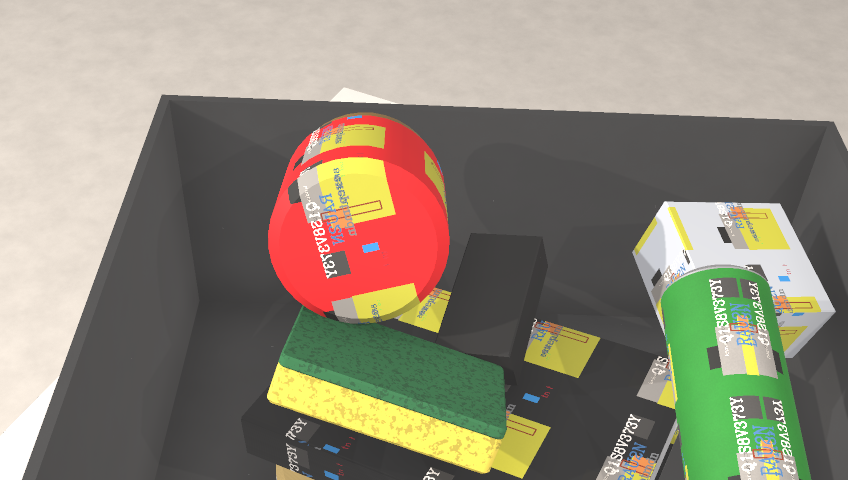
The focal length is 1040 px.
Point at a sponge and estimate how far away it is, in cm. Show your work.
Pixel: (393, 389)
Edges: (283, 349), (506, 424)
Size in pixels = √((506 − 283)² + (424 − 349)²) = 235 px
True size ≈ 10.9 cm
Distance from the camera = focal length × true size / size in pixels = 1040 × 10.9 / 235 = 48.2 cm
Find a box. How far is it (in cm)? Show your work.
Pixel: (495, 300)
Edges: (452, 292), (535, 313)
Size in pixels = √((535 − 452)² + (313 − 292)²) = 86 px
True size ≈ 4.7 cm
Distance from the camera = focal length × true size / size in pixels = 1040 × 4.7 / 86 = 56.8 cm
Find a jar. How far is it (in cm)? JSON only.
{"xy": [361, 220], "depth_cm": 49.7}
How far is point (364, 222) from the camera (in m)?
0.498
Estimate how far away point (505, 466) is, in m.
0.518
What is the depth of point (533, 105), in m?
2.288
